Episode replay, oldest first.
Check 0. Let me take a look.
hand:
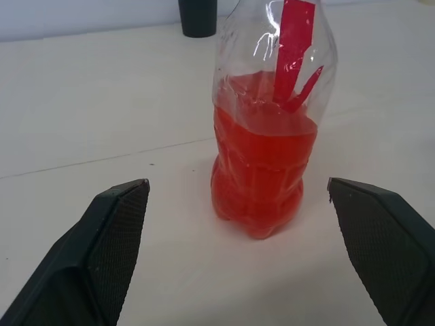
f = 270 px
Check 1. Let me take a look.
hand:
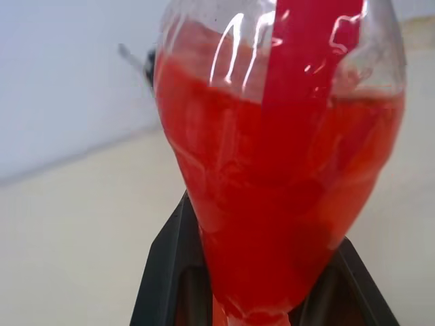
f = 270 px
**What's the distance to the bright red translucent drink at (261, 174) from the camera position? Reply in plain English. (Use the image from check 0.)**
Maybe 13.2cm.

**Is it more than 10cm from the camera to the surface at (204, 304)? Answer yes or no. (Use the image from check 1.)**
no

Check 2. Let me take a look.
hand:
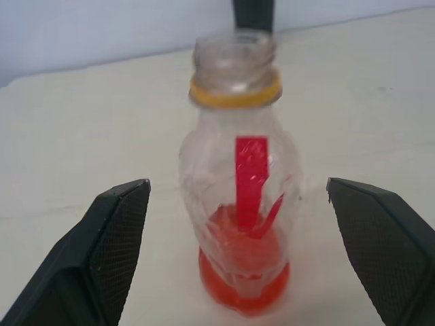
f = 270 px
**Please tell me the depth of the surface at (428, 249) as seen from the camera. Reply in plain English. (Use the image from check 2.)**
5.8cm from the camera.

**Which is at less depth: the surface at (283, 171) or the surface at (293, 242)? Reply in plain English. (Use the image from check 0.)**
The surface at (283, 171) is nearer.

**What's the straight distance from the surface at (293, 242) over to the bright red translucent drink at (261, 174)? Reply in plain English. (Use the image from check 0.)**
Roughly 6.1cm in a straight line.

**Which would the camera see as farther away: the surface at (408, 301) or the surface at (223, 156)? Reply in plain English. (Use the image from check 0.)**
The surface at (223, 156).

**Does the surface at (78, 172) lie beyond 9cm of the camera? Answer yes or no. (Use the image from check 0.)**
yes

